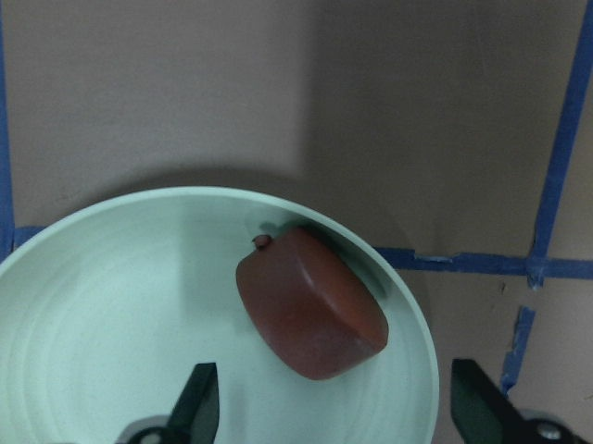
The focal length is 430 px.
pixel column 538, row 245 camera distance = 206 mm
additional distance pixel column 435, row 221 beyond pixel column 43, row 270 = 32 mm
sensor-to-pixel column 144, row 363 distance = 195 mm
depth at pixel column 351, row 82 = 178 mm
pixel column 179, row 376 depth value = 198 mm
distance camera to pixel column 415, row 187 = 192 mm
